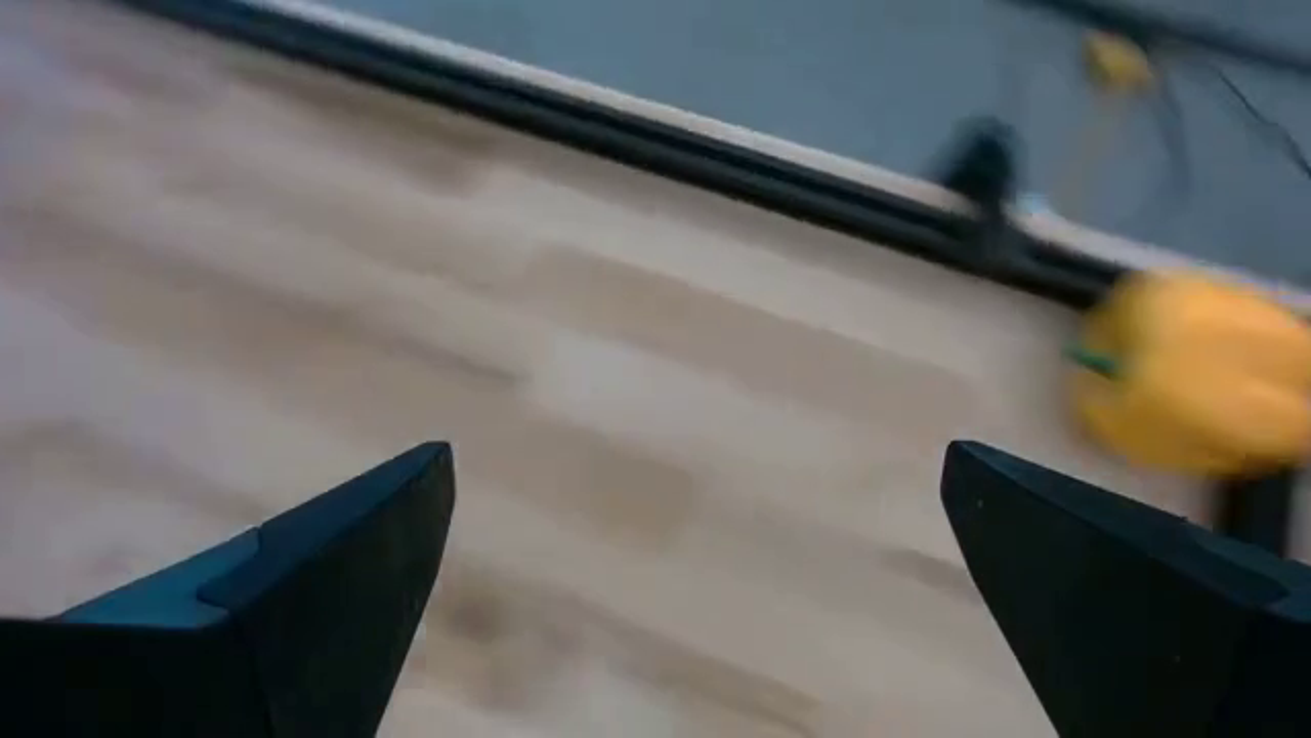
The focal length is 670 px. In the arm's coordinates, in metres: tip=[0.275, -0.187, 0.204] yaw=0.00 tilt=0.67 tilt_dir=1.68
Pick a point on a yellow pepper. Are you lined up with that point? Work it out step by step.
Yellow pepper: pixel (1195, 351)
Spot straight below the gripper: (719, 544)
Error right in the picture ≈ 0.194 m
Error up in the picture ≈ 0.072 m
Picture right, in the arm's axes = (cos(yaw), sin(yaw)) = (cos(0.00), sin(0.00)) = (1.000, 0.000)
Picture up, in the arm's axes = (-sin(yaw), cos(yaw)) = (0.000, 1.000)
Move = error right × picture right + error up × picture up = 0.194 × (1.000, 0.000) + 0.072 × (0.000, 1.000) = (0.194, 0.072) m
Goal = tip + move = (0.275, -0.187) + (0.194, 0.072) = (0.469, -0.115) m
Distance to move = √(0.194² + 0.072²) = 0.207 m
Lined up (within 0.02 m)? 0.207 ≥ 0.02, so no
